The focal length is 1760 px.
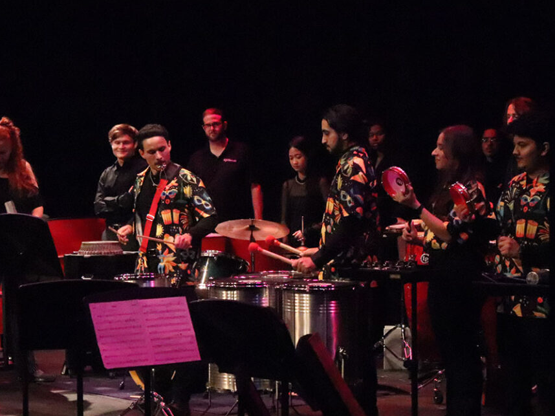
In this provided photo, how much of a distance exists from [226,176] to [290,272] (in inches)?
176

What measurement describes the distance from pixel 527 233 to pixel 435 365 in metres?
5.72

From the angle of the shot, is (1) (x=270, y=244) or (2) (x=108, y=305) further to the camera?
(1) (x=270, y=244)

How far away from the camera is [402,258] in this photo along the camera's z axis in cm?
1482

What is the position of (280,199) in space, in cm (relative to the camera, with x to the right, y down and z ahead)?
(3, -8, 1775)

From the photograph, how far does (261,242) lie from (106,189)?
53.1 inches

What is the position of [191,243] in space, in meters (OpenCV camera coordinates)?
(-0.52, 0.22, 10.77)

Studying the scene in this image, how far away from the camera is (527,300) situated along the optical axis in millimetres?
7923

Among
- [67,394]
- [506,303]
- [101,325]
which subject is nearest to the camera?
[101,325]

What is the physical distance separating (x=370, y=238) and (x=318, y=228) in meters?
5.50

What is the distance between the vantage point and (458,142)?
8885 mm

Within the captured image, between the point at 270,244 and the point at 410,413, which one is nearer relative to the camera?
the point at 410,413

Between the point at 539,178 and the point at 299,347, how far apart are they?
295cm

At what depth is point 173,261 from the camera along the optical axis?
1087 centimetres

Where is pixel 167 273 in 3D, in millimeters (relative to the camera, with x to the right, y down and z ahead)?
(-661, 398, 10616)

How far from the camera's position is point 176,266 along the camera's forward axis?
1087 cm

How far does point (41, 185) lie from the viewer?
1867 centimetres

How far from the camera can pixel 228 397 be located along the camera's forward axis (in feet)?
39.3

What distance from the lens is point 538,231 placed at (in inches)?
307

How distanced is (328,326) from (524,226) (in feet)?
5.48

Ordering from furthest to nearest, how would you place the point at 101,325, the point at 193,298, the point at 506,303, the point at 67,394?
the point at 67,394 → the point at 193,298 → the point at 506,303 → the point at 101,325

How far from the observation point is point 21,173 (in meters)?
12.8

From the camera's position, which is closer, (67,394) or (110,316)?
(110,316)
